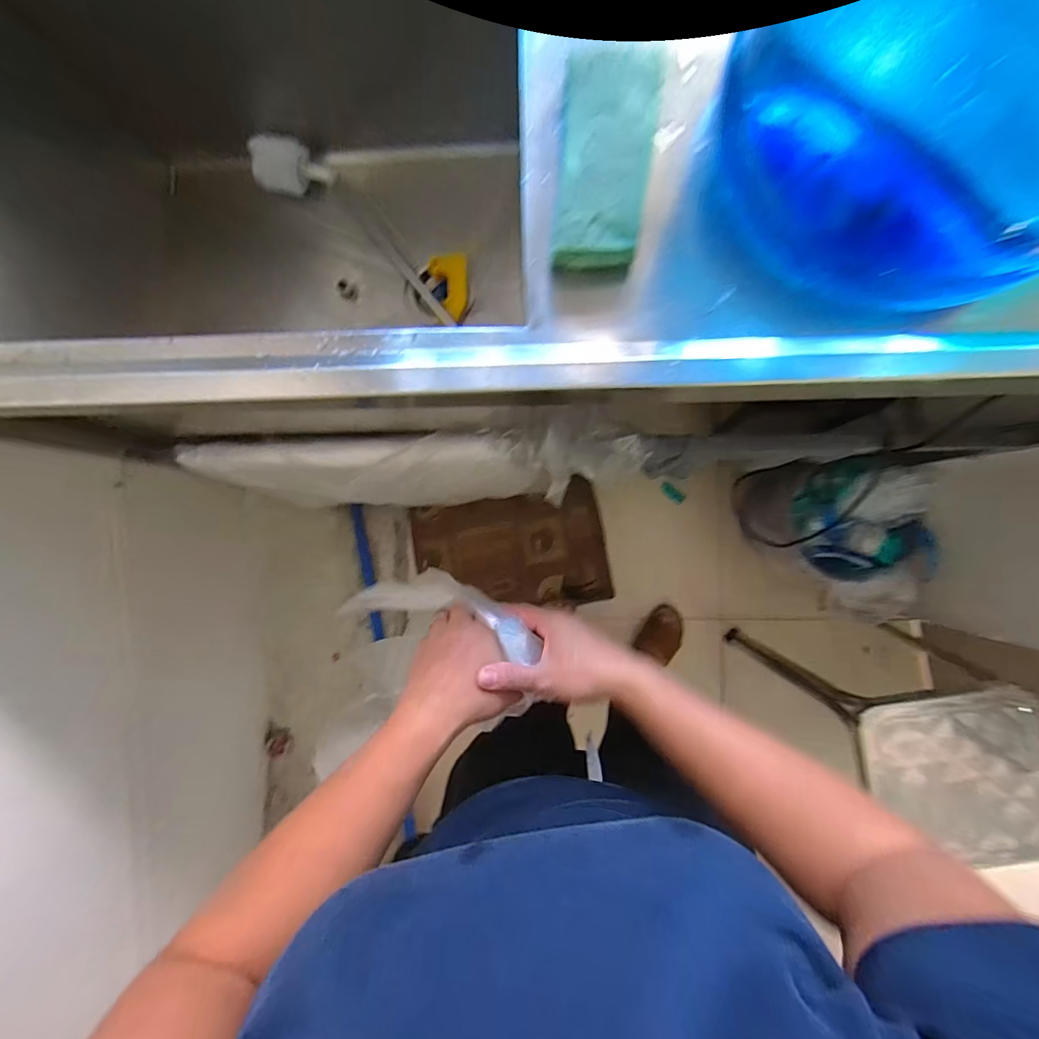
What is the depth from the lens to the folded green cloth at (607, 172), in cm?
32.2
